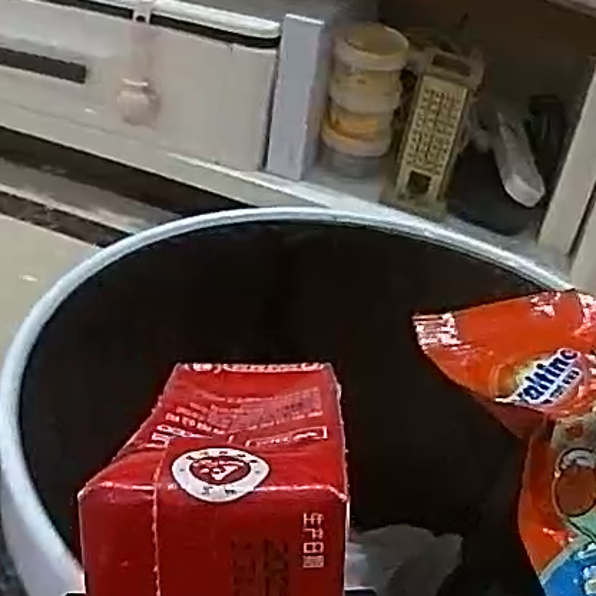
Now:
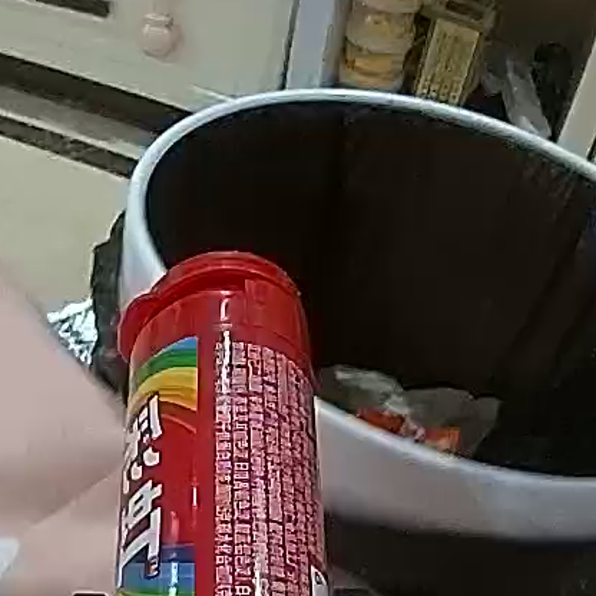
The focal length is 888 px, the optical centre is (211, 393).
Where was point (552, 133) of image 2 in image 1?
[545, 196]
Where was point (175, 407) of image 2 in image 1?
moved
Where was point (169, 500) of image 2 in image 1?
moved
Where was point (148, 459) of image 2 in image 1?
out of view
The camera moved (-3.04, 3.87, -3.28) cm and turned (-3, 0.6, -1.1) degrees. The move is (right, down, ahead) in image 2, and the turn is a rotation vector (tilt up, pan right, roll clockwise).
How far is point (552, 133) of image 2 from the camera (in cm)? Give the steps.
In image 1: (545, 196)
Lens distortion: too large to triangulate
Estimated depth ≈ 109.2 cm
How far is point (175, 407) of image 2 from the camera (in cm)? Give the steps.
In image 1: it moved, so can't triangulate
Estimated depth ≈ 11.8 cm
